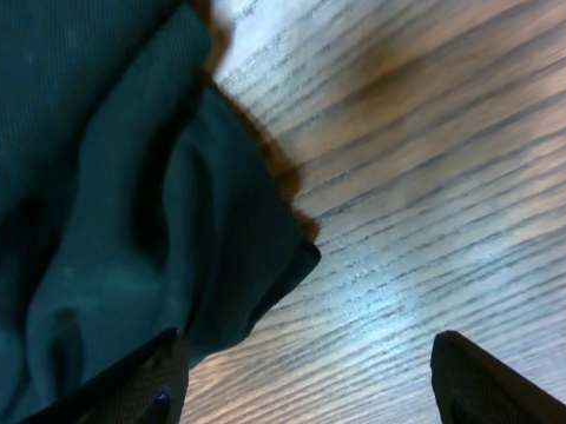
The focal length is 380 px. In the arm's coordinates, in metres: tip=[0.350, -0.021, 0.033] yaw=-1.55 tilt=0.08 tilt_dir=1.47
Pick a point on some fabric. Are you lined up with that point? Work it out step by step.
Fabric: pixel (119, 231)
Where the gripper would land: (318, 271)
Offset right in the image ≈ -0.052 m
Offset up in the image ≈ 0.024 m
Image right, in the arm's axes = (cos(yaw), sin(yaw)) = (cos(-1.55), sin(-1.55)) = (0.021, -1.000)
Image up, in the arm's axes = (-sin(yaw), cos(yaw)) = (1.000, 0.021)
Move = offset right × image right + offset up × image up = -0.052 × (0.021, -1.000) + 0.024 × (1.000, 0.021) = (0.023, 0.053) m
Goal = tip + move = (0.350, -0.021) + (0.023, 0.053) = (0.373, 0.032) m
Distance to move = √(0.023² + 0.053²) = 0.058 m
Lined up (within 0.02 m)? 0.058 ≥ 0.02, so no
